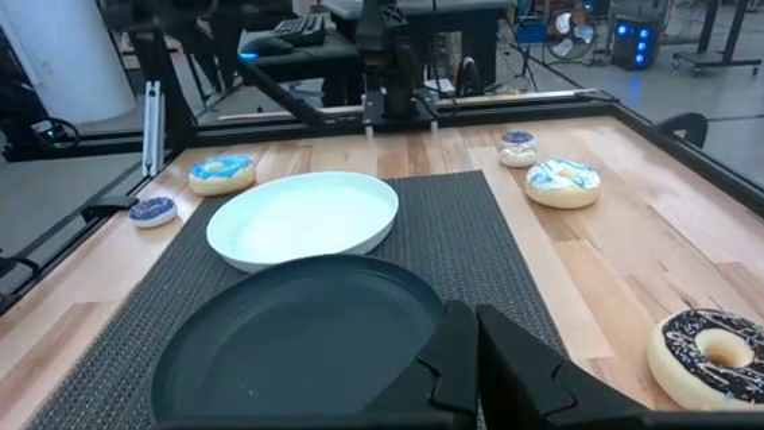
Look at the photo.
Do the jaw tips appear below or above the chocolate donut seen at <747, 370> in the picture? In the picture, the jaw tips are above the chocolate donut seen at <747, 370>.
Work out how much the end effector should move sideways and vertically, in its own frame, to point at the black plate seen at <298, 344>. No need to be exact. To line the gripper up with the black plate seen at <298, 344> in its own frame, it should move 11 centimetres left and 12 centimetres down.
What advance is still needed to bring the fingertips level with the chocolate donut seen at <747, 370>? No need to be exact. The chocolate donut seen at <747, 370> is 12 centimetres ahead.
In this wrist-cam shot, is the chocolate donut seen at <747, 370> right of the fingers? Yes.
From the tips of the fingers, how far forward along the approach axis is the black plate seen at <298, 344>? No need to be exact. 18 centimetres more.
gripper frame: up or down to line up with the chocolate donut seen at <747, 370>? To aim directly at the chocolate donut seen at <747, 370>, the end effector must shift, in its own frame, down.
